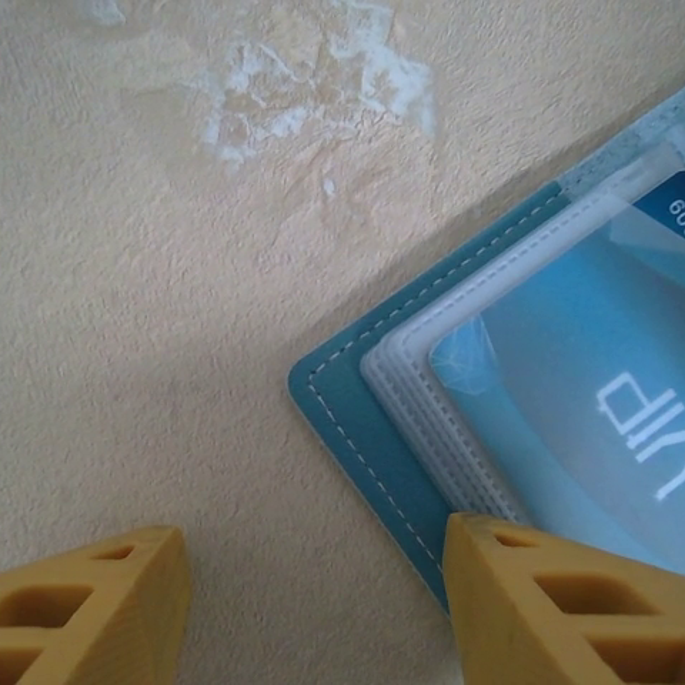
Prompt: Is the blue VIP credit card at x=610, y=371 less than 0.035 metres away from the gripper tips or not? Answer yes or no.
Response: no

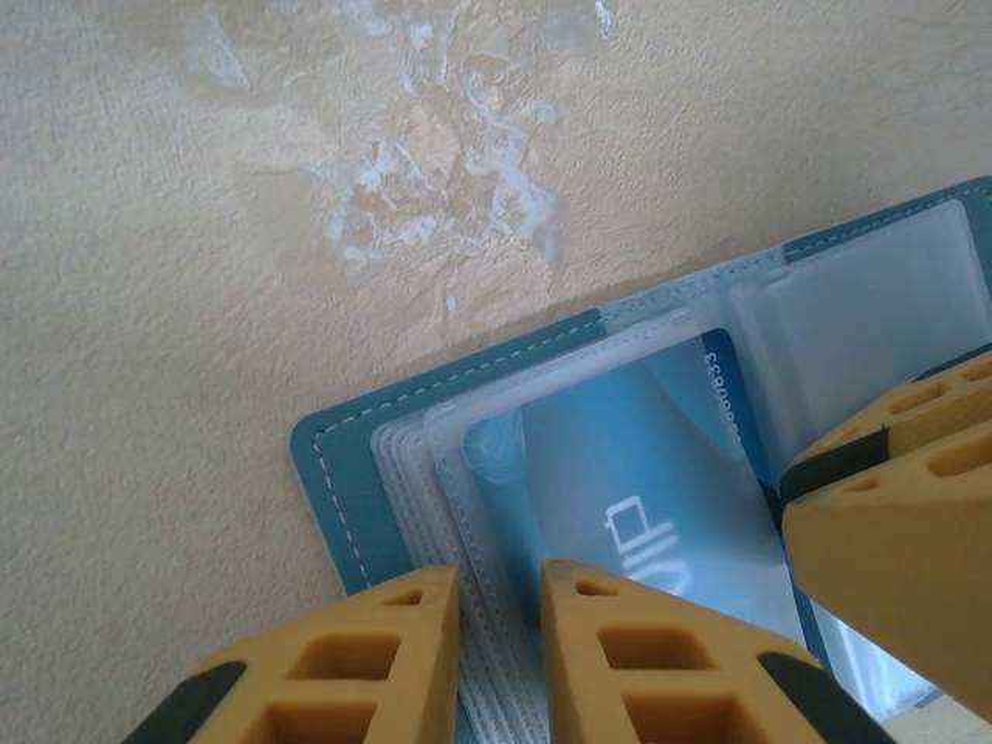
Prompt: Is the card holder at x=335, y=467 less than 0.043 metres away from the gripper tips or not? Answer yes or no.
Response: yes

